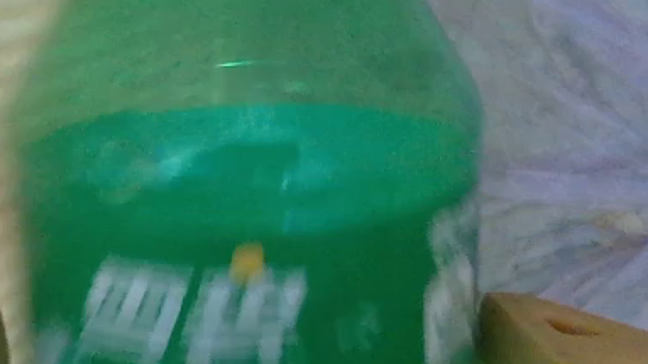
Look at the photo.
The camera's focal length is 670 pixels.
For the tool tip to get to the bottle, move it 0 cm right, 4 cm up and 1 cm back.
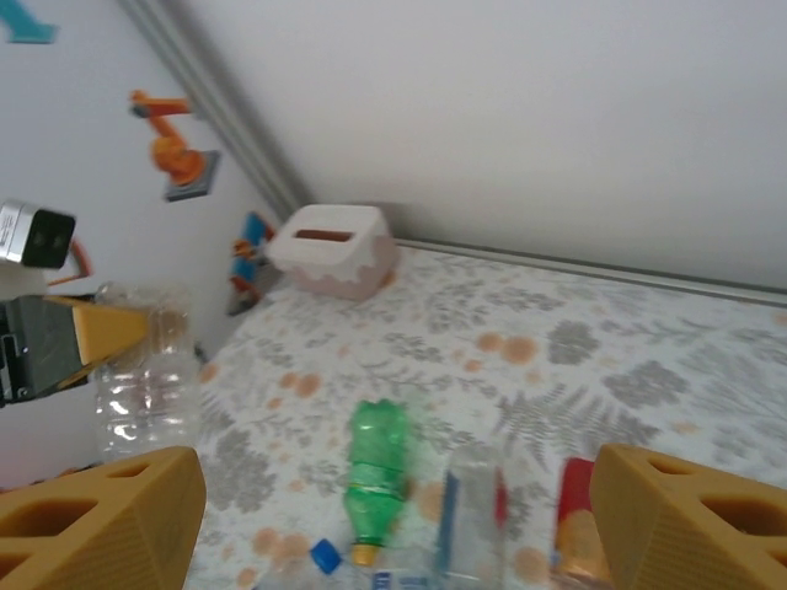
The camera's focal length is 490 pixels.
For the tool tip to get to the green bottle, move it 2 cm left, 31 cm down and 27 cm forward.
